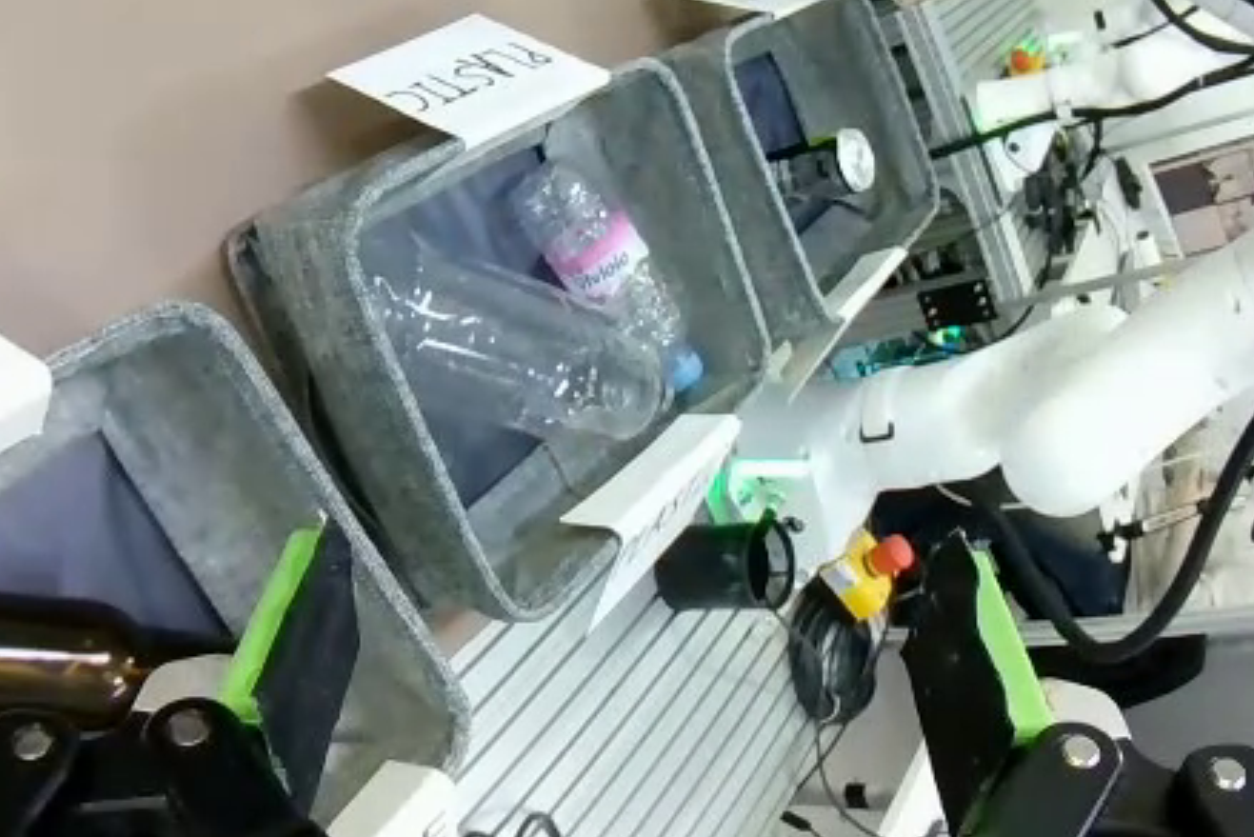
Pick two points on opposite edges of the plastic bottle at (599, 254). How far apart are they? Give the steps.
Real size ≈ 16.9 cm
Opposite edges: (536, 175), (699, 378)
Size in pixels = √((699 − 536)² + (378 − 175)²) = 260 px
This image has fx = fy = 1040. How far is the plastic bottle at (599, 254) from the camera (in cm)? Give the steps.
Depth = focal length × real size ÷ size in pixels = 1040 × 16.9 ÷ 260 = 67.6 cm
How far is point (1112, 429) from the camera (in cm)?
72.0
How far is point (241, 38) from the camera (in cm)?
51.9
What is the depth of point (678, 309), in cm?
68.5
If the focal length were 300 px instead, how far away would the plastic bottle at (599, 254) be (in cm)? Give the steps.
Depth = focal length × real size ÷ size in pixels = 300 × 16.9 ÷ 260 = 19.5 cm
